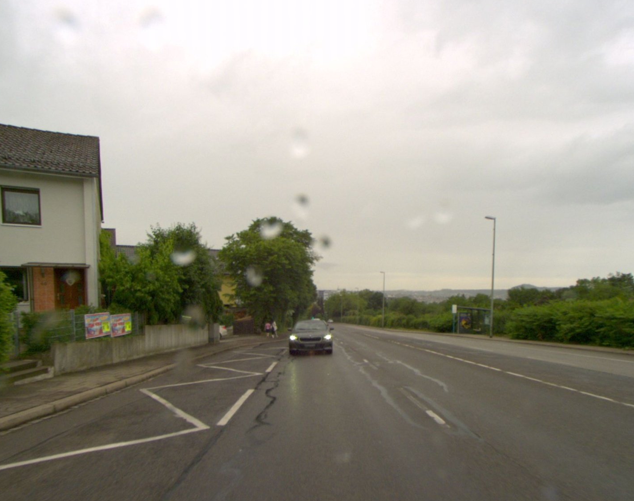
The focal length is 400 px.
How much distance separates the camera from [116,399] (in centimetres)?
849

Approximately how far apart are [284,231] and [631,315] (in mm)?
30778

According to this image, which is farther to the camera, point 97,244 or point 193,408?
point 97,244

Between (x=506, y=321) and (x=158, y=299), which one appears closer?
(x=158, y=299)

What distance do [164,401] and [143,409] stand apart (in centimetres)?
69

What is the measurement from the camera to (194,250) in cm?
1843

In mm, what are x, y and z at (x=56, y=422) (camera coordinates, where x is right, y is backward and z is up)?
(-4554, -6555, -2967)

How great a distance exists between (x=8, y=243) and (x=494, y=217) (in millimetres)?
33475

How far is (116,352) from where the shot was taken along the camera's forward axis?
505 inches

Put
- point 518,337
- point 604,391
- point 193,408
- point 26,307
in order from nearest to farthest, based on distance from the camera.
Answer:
point 193,408, point 604,391, point 26,307, point 518,337

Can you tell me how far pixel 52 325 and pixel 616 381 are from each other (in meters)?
14.4

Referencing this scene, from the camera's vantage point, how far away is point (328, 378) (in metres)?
10.5

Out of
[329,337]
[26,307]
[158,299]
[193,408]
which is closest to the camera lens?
[193,408]

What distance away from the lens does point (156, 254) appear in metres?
18.2

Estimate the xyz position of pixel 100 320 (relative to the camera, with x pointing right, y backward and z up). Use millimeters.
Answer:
(-6734, -12239, -2157)

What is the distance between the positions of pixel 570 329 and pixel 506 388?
20280 millimetres

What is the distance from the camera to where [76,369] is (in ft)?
34.6

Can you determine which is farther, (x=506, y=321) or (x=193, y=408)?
(x=506, y=321)

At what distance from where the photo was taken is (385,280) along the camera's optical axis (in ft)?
238

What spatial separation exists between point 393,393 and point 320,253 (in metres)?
41.4

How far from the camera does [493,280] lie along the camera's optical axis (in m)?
34.9

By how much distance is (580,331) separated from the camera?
78.6 feet

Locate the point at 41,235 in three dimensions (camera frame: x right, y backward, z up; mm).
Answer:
(-9715, -14334, 467)
